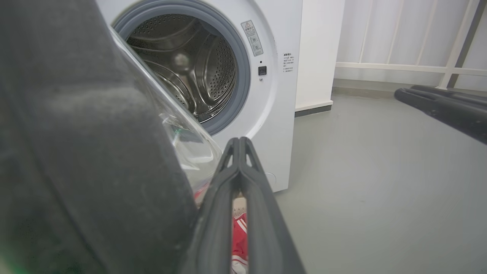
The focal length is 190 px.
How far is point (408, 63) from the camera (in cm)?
142.1
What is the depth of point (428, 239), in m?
0.53
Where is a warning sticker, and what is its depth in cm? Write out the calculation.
Pixel: (251, 38)
Opposite edges: (246, 21), (259, 54)
Size in pixels = √((259 - 246)² + (54 - 21)²) = 35 px
Real size ≈ 8.2 cm
Distance from the camera = focal length × real size / size in pixels = 190 × 8.2 / 35 = 44.5 cm
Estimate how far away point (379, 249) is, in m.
0.53
